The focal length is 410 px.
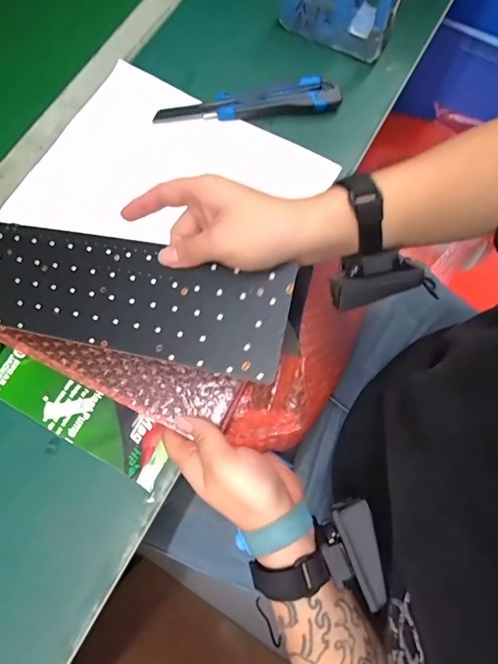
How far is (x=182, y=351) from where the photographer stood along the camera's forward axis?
1.045 ft

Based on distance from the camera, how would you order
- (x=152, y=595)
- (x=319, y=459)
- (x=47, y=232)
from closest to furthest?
(x=47, y=232) < (x=319, y=459) < (x=152, y=595)

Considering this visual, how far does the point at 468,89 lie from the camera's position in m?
1.131

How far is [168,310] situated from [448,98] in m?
1.239

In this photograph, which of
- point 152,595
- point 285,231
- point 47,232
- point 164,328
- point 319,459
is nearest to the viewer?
point 285,231

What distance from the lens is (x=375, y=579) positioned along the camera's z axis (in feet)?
0.954

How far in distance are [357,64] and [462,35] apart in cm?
76.5

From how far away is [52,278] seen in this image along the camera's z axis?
356mm

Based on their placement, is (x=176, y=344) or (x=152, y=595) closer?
(x=176, y=344)

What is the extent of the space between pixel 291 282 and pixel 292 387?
0.265 ft

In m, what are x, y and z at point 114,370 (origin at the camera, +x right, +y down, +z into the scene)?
(-0.118, 0.033, 0.361)

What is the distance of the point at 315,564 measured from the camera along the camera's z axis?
11.71 inches

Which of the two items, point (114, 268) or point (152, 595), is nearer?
point (114, 268)

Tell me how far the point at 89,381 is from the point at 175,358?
0.096 m

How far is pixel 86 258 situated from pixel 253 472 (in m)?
0.225

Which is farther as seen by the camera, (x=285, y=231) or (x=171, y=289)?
(x=171, y=289)

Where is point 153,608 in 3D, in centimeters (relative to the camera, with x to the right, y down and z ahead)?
(-16.7, 48.4, 72.1)

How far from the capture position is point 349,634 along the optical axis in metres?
0.302

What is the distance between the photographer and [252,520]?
0.962 feet

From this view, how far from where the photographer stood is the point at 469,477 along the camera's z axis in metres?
0.241

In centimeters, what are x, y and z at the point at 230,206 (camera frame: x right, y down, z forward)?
(-1.3, -9.0, 29.4)

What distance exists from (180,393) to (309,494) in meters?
0.222

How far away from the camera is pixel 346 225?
0.303 m
